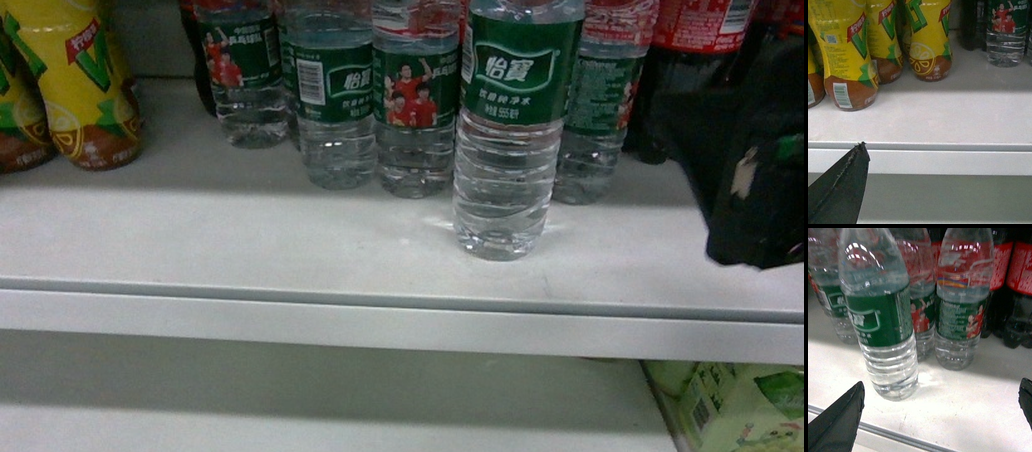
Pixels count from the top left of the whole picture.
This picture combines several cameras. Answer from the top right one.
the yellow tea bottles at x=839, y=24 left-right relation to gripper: left
